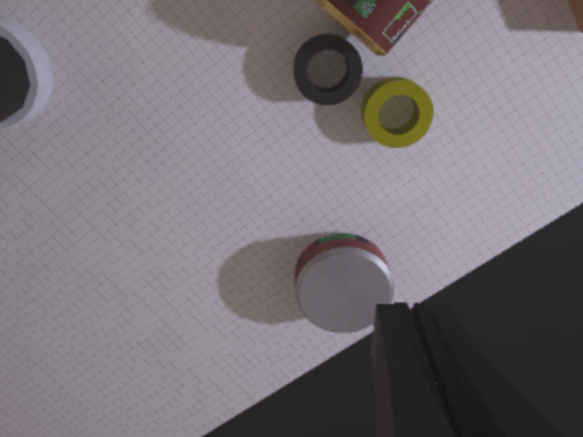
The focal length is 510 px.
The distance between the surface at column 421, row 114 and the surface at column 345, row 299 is 16.7cm.
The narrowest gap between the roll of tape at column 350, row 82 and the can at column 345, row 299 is 11.7cm.
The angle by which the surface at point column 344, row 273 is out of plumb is 90 degrees.
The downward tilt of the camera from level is 65 degrees.
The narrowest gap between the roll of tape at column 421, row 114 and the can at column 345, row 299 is 8.7cm.
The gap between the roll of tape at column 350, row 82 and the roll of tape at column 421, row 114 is 1.2cm.
